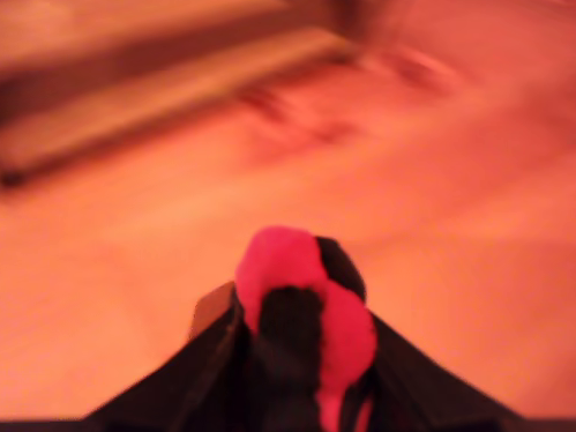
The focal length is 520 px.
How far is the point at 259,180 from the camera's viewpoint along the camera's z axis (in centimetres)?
17.9

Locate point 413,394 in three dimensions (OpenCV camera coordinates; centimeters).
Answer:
(2.0, 2.8, 8.5)

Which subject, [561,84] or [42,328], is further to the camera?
[561,84]

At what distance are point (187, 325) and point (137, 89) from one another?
8.1 centimetres

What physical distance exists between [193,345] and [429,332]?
88 mm

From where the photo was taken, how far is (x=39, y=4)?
0.159 meters

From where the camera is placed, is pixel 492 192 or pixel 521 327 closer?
pixel 521 327

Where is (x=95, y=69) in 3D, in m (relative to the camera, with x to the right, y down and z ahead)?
(-0.062, -0.047, 0.167)

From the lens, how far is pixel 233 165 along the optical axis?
0.180 meters

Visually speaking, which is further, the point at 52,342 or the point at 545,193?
the point at 545,193

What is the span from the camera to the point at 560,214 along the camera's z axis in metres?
0.201

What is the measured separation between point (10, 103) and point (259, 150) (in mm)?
80

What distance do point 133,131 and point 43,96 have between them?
3.0cm

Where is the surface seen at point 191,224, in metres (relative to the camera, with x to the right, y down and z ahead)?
(-0.031, 0.003, 0.165)

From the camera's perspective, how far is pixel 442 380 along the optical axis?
0.297ft

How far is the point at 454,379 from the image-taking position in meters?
0.091

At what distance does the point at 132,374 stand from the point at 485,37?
21.3cm

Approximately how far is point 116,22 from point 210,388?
0.130 metres

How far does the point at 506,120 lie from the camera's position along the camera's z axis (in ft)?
0.723

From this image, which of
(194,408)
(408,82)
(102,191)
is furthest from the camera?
(408,82)

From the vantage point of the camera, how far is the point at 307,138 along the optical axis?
0.193m

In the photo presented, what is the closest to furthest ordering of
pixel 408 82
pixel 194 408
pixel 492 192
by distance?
pixel 194 408, pixel 492 192, pixel 408 82

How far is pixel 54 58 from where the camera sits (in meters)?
0.161
